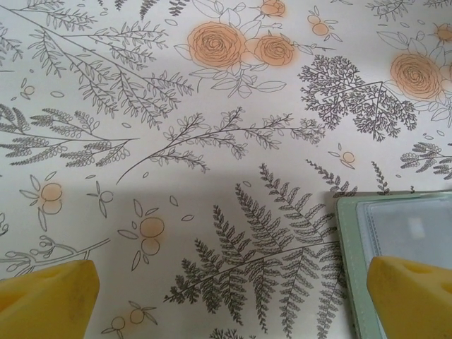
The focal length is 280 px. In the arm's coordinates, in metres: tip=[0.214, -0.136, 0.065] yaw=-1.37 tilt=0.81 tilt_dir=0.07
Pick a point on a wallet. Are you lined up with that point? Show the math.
Wallet: pixel (407, 226)
Going straight down, the gripper lands at: (219, 270)
Error right in the picture ≈ 0.104 m
Error up in the picture ≈ 0.021 m
Picture right, in the arm's axes = (cos(yaw), sin(yaw)) = (cos(-1.37), sin(-1.37)) = (0.199, -0.980)
Picture up, in the arm's axes = (-sin(yaw), cos(yaw)) = (0.980, 0.199)
Move = error right * picture right + error up * picture up = 0.104 * (0.199, -0.980) + 0.021 * (0.980, 0.199) = (0.041, -0.098) m
Goal = tip + move = (0.214, -0.136) + (0.041, -0.098) = (0.255, -0.234) m
Length of the move = sqrt(0.041^2 + (-0.098)^2) = 0.106 m
Lined up (within 0.02 m)? 0.106 >= 0.02, so no
